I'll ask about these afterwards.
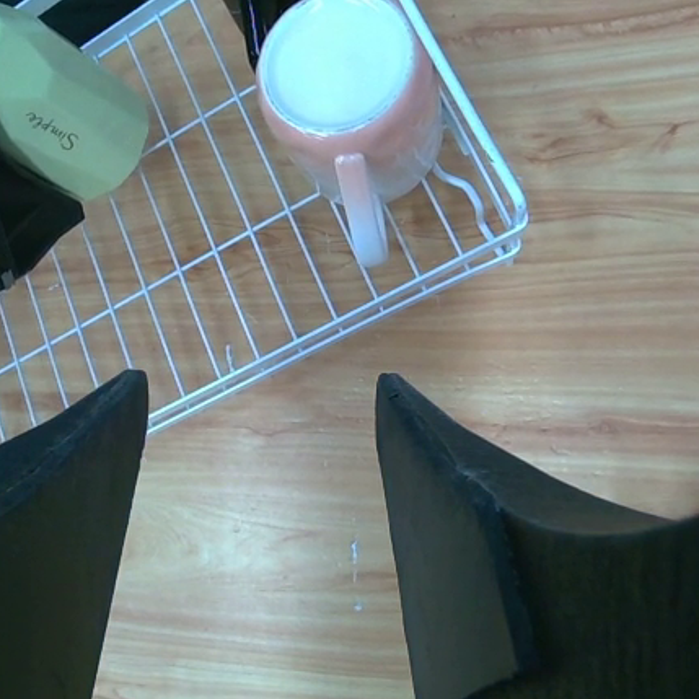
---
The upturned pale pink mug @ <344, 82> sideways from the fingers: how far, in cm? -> 3.2 right
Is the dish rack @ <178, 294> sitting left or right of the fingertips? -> left
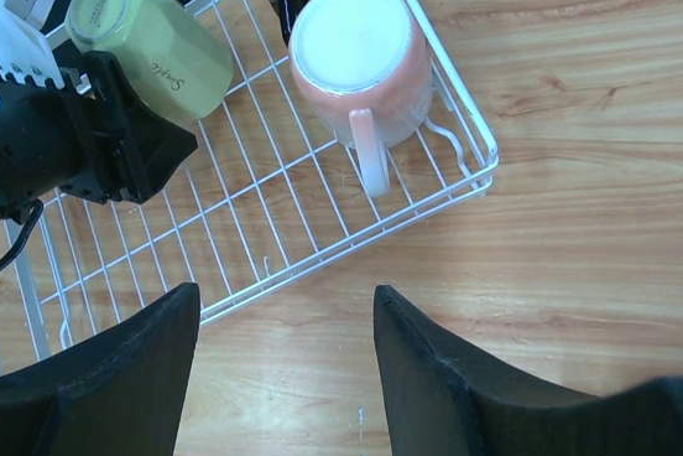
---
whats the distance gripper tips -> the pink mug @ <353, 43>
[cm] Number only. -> 18.9
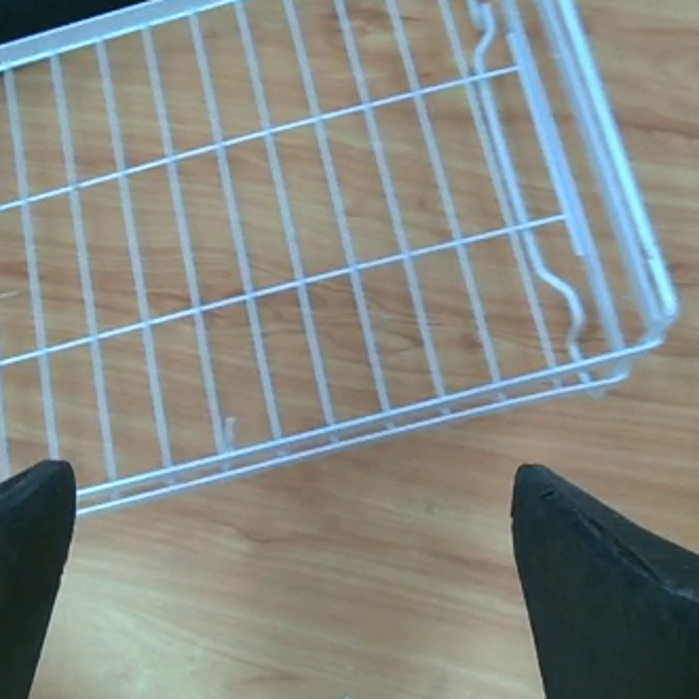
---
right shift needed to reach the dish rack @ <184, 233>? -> No.
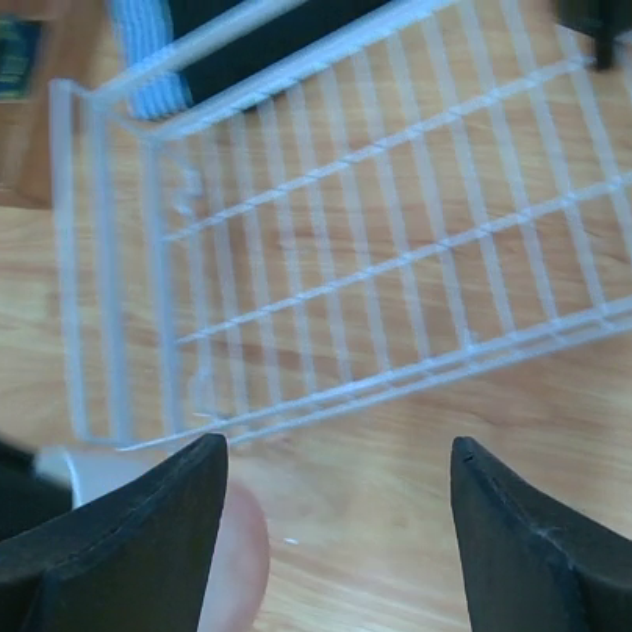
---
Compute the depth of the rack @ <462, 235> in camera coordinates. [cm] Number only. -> 42.6
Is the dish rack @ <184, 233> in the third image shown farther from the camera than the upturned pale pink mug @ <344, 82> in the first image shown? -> Yes.
